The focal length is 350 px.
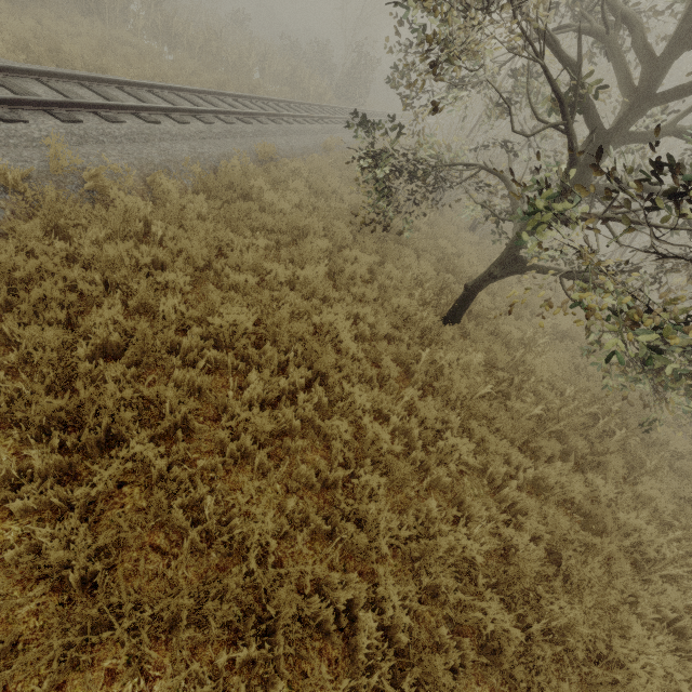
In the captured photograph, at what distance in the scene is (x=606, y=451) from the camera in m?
5.91

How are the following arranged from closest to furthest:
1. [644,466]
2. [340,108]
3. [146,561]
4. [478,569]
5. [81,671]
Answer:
1. [81,671]
2. [146,561]
3. [478,569]
4. [644,466]
5. [340,108]

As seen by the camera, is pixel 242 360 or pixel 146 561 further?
pixel 242 360

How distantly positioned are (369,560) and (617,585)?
3.18m

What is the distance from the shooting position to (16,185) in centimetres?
482

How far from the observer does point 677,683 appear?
377cm

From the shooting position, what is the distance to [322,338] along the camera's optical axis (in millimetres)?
5859

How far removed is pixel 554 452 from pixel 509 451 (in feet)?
3.87

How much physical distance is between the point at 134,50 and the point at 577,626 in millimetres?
20764

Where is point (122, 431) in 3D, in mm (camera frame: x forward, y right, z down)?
(3457, -2231, 859)

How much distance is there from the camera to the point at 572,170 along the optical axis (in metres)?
3.50

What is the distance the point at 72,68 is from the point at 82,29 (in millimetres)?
4798

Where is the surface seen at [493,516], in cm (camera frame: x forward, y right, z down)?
(461, 196, 227)

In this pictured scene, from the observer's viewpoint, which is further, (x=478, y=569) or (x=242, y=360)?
(x=242, y=360)

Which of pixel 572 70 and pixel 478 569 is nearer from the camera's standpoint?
pixel 478 569

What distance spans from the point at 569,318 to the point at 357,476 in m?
9.11

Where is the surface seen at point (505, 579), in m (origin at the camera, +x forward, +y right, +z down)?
(3.86, 1.78, 2.60)

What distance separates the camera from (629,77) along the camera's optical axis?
5.31m

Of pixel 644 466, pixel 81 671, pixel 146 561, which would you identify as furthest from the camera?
pixel 644 466

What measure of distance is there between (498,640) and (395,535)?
1.28m

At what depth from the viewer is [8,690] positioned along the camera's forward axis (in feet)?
7.50

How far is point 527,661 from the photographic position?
3.33 metres

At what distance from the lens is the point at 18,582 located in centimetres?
265
